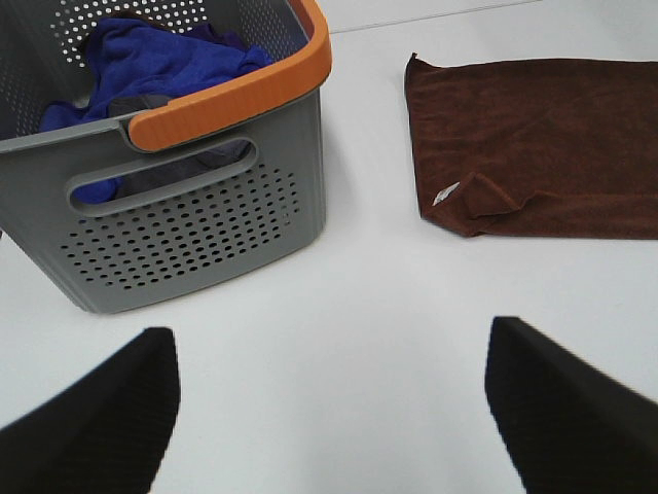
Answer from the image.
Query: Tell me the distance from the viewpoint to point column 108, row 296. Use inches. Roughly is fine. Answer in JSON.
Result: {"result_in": 16}
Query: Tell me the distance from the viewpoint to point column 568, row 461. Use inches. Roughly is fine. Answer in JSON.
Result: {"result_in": 3}
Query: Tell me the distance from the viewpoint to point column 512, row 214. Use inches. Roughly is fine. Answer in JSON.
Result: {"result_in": 18}
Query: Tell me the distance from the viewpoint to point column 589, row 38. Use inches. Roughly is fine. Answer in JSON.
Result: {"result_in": 26}
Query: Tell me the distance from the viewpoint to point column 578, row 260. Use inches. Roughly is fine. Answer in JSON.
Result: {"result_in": 17}
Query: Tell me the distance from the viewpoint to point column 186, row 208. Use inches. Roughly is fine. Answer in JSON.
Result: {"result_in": 14}
